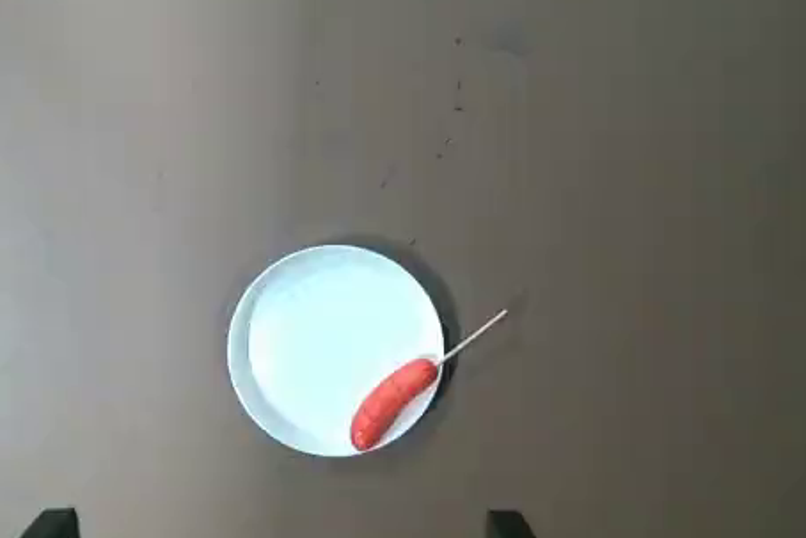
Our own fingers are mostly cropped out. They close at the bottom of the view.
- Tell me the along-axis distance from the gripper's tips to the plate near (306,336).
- That'd be 43.9 cm.
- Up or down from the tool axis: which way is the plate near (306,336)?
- It's down in the gripper's frame.
